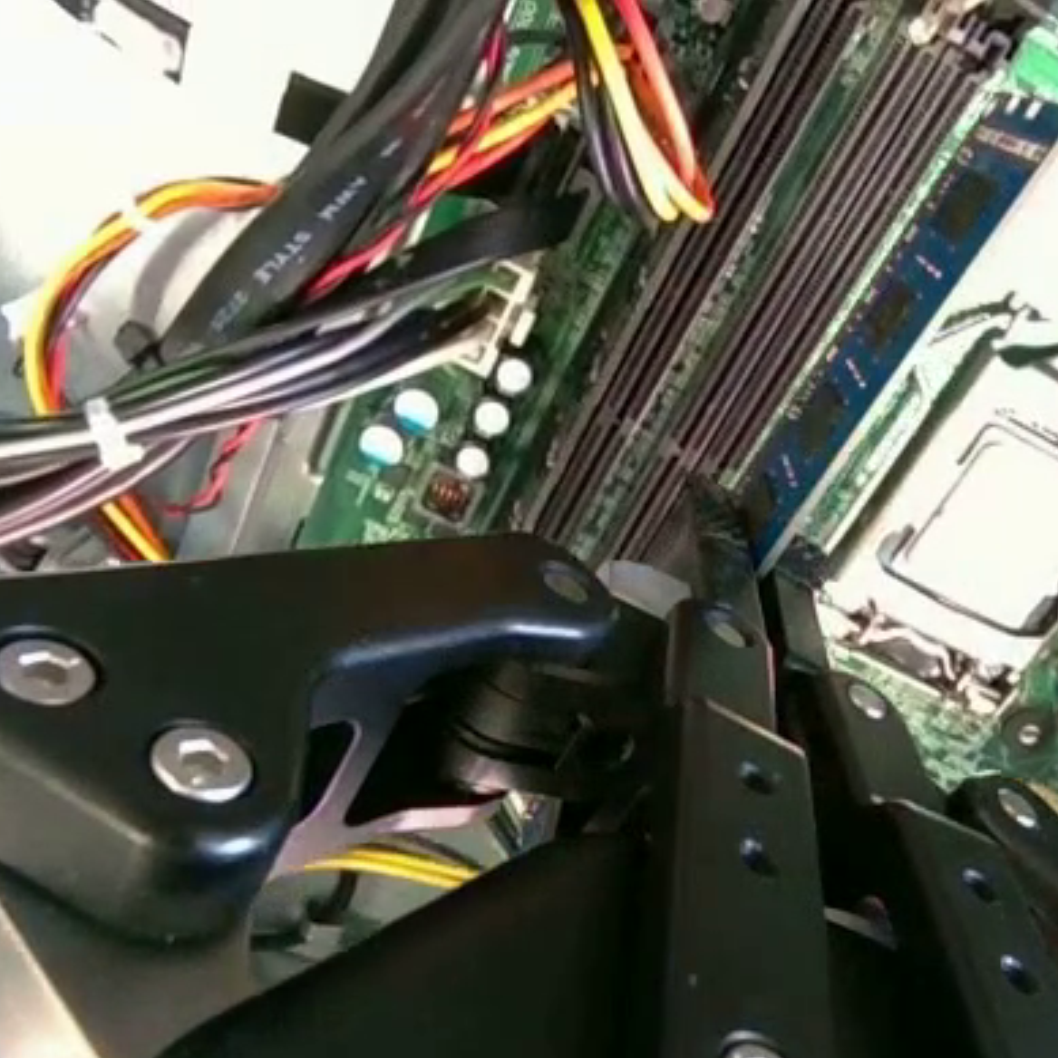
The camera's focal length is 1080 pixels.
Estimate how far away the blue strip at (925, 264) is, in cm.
14.3
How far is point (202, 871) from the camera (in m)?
0.066
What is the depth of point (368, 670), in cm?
9.0
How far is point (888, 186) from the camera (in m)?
0.171
